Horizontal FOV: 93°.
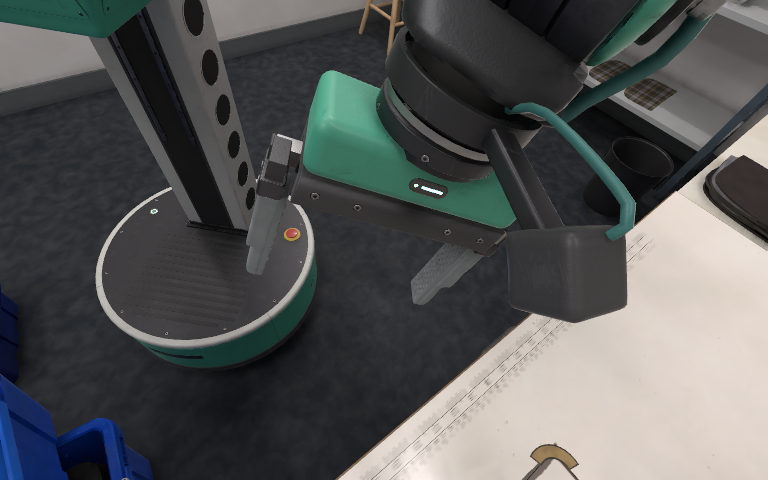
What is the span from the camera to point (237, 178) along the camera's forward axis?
92.2cm

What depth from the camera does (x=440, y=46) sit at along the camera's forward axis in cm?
12.6

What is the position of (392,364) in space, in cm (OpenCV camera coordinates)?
(2.7, 39.5, 115.3)

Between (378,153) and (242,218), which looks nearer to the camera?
(378,153)

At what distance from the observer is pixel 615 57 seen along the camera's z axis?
73.59 inches

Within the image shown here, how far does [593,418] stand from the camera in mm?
384

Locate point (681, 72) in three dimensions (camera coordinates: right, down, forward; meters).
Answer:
(1.438, -0.810, 1.755)

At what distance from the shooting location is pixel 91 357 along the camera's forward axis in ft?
3.559

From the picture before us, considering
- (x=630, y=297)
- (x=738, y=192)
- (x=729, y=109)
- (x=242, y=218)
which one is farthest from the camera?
(x=729, y=109)

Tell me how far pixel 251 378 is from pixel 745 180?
1.257 metres

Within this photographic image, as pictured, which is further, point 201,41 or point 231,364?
point 231,364

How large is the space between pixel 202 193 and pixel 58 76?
1.409m

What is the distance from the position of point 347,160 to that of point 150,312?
38.14 inches

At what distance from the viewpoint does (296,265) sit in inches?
40.21

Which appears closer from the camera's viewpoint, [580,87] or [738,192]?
[580,87]

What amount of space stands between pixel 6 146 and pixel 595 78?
263.4 cm

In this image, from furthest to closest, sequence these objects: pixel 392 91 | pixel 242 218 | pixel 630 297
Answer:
pixel 242 218 → pixel 630 297 → pixel 392 91

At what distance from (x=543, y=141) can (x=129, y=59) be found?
5.902ft

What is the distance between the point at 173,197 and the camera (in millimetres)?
1120

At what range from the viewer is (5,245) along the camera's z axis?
1272mm

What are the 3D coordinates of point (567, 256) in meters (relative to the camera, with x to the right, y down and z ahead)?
(0.046, 0.004, 0.091)

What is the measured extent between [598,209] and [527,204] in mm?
1758

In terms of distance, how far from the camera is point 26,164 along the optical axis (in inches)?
58.73
